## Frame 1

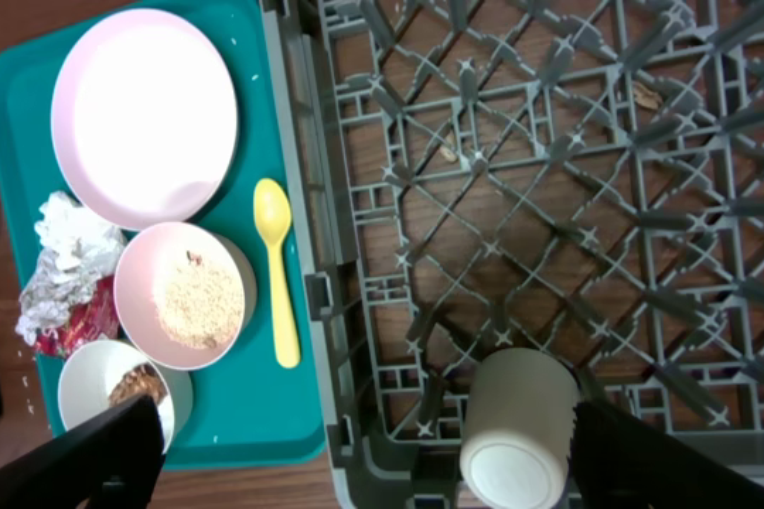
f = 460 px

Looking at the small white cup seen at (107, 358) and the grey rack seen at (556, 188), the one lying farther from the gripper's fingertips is the small white cup.
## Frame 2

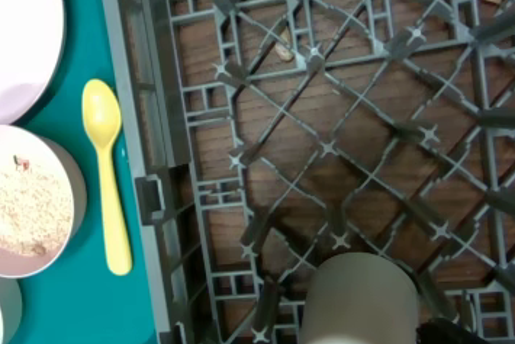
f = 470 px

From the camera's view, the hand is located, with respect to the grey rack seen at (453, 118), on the left.
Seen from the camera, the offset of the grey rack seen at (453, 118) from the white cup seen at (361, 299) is 3 inches to the right, 4 inches up and 2 inches forward.
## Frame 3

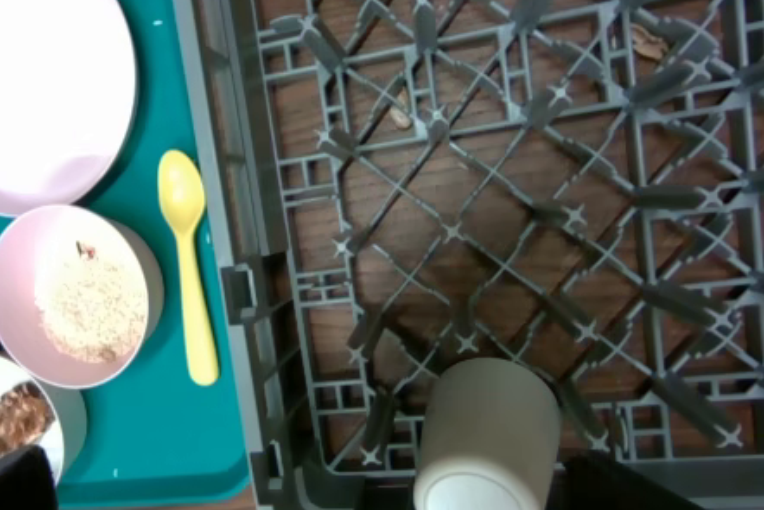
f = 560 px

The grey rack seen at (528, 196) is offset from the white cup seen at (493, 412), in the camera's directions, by 1 inch to the right, 4 inches up and 2 inches forward.
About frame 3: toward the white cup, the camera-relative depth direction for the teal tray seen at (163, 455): closer
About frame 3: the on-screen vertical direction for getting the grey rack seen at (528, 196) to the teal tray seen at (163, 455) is down
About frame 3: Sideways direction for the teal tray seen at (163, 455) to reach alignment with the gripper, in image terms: right.
